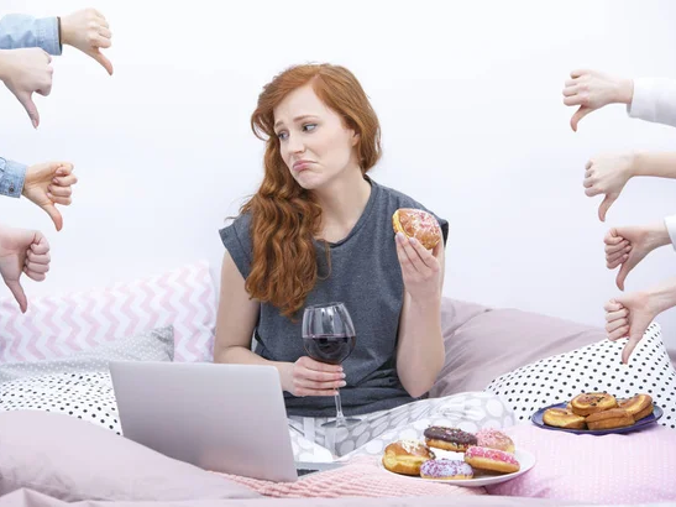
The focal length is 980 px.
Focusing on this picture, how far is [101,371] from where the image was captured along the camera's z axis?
286cm

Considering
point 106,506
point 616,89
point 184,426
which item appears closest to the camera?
point 106,506

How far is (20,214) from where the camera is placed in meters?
3.29

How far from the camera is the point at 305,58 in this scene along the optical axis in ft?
11.2

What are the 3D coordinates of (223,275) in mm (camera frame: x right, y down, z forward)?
(-330, 62, 2813)

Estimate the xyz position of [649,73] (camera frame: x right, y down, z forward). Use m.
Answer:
(1.07, -0.62, 3.39)

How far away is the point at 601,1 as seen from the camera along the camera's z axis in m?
3.42

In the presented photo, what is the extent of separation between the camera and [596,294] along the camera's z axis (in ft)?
11.2

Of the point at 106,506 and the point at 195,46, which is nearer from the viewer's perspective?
the point at 106,506

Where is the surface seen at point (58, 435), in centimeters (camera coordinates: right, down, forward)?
(-44, 29, 155)

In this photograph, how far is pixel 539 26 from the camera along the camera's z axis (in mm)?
3439

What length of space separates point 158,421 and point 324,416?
1024 millimetres

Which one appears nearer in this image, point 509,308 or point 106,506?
point 106,506

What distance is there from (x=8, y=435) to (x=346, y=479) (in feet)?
1.85

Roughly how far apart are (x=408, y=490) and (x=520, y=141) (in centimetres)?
200

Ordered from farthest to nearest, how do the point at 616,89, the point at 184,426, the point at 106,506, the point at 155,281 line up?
the point at 155,281 > the point at 616,89 > the point at 184,426 > the point at 106,506

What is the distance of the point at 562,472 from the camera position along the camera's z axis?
1945 millimetres

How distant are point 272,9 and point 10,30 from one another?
1.13 metres

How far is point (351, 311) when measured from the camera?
2782 mm

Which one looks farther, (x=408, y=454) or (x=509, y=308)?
(x=509, y=308)

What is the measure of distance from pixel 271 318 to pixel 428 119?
1054 millimetres

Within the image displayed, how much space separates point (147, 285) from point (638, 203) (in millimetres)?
1695

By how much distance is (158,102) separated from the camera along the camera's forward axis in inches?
133
